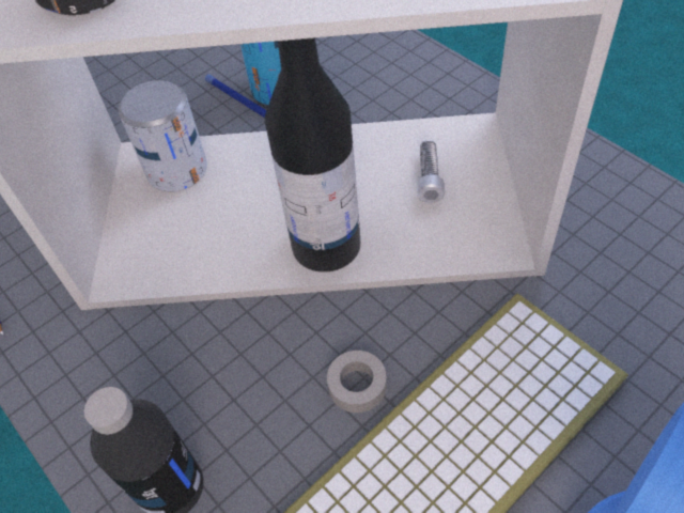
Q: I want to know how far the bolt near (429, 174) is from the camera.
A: 78.1 centimetres
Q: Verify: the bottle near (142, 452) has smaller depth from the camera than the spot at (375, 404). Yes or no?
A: Yes
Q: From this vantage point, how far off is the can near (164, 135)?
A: 75.2 centimetres
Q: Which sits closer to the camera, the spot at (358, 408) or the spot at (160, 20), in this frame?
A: The spot at (160, 20)
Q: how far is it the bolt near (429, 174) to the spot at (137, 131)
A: 31.9 centimetres
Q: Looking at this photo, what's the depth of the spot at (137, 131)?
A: 74.8 centimetres
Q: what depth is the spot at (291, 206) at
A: 67.0 centimetres
